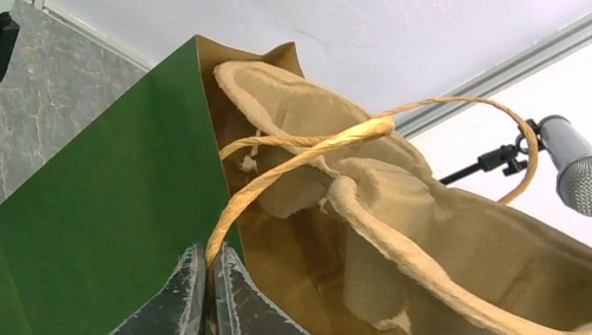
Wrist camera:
<question>Please tell me the depth of point <182, 269> as seen from the camera. Use a full sentence.</question>
<answer>The photo places point <182, 269> at a depth of 11.7 centimetres.</answer>
<question>Is the camera closer to point <361, 4> than to point <342, 90>?</question>
<answer>Yes</answer>
<question>distance point <461, 86> and point <238, 76>
Use a full sentence.</question>
<answer>The straight-line distance between point <461, 86> and point <238, 76> is 75.8 centimetres.</answer>
<question>Is it the case that point <578, 270> lies farther from the camera than point <238, 76>?</question>
<answer>No</answer>
<question>I'm wondering how far point <547, 41> is from point <182, 269>. Use a full sentence.</question>
<answer>The real-world distance between point <182, 269> and point <547, 41> is approximately 88.3 centimetres.</answer>
<question>dist point <578, 270> to point <342, 90>? Use a full sentence.</question>
<answer>Measured point to point, point <578, 270> and point <342, 90> are 71.4 centimetres apart.</answer>
<question>Estimate the distance between the camera and point <547, 41>. Use a full sentence.</question>
<answer>From the lens, point <547, 41> is about 86.8 centimetres away.</answer>
